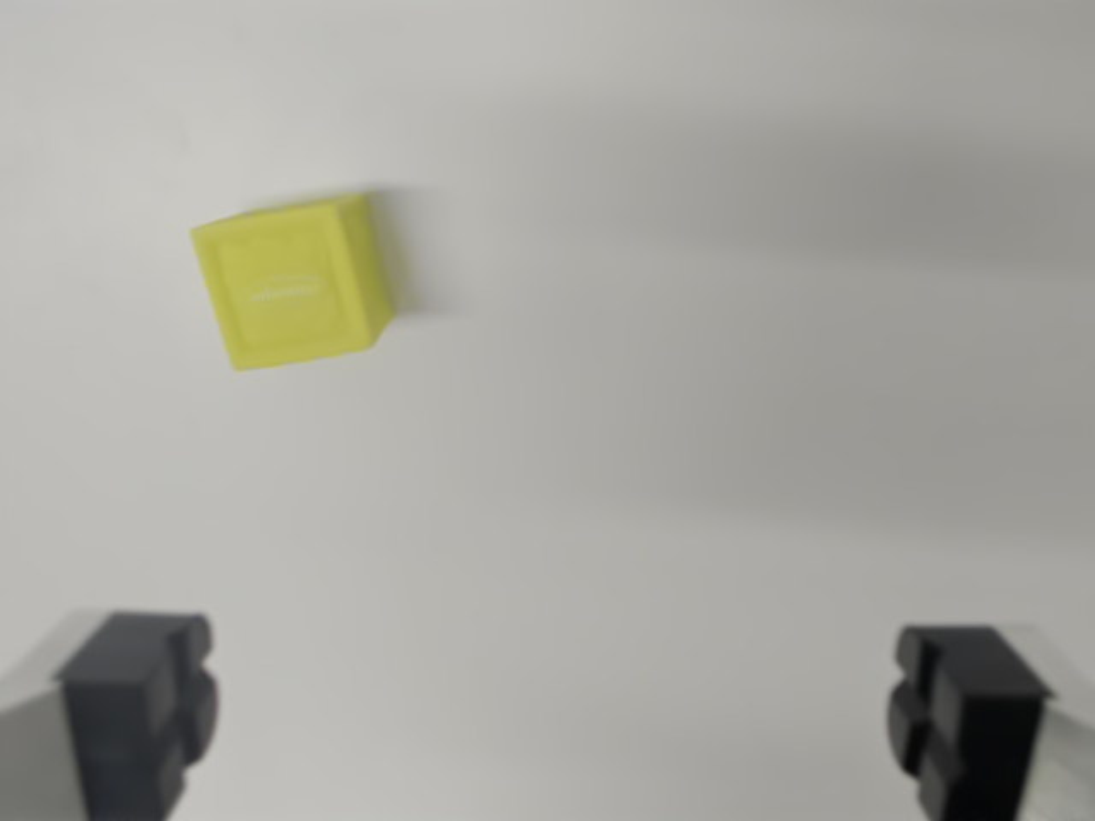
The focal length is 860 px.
> The yellow cube width (cm)? No need to be exact.
7
> How far is the yellow cube from me, looking through this camera (cm)? No need to be exact.
32
